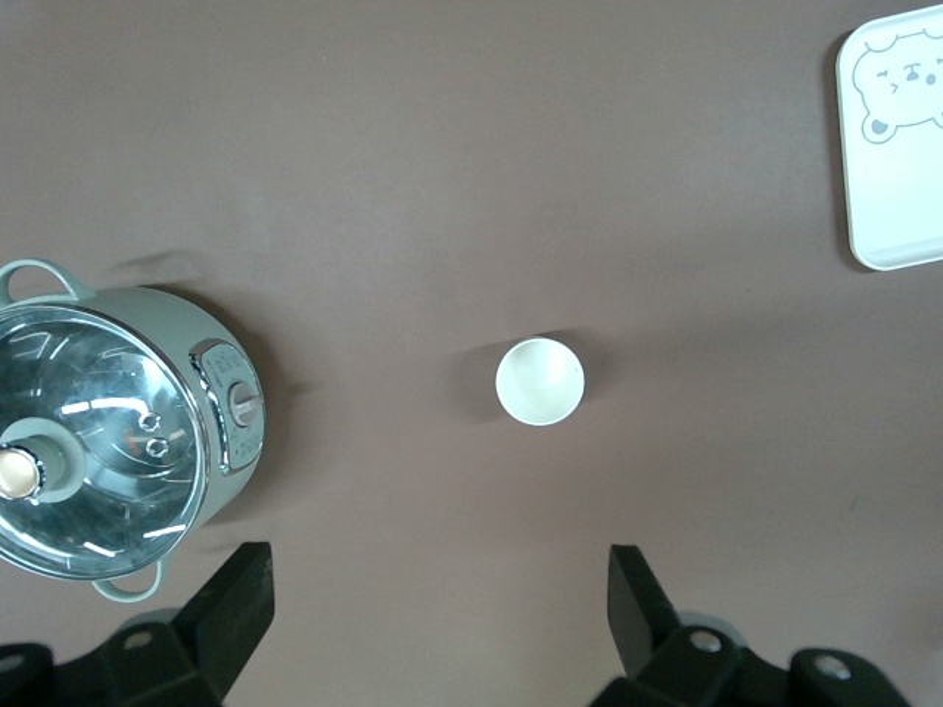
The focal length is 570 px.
Test item: indicate whether the cup at 538,382 is located left or right of the gripper.
(A) right
(B) left
Answer:
A
Along the gripper's forward direction, how far do the fingertips have left to the cup at 538,382?
(A) 0.146 m
(B) 0.348 m
(C) 0.225 m
Answer:
B
Where is the cup at 538,382 vertically relative to where my hand is pointing, in the wrist camera image?
Answer:
0.012 m up
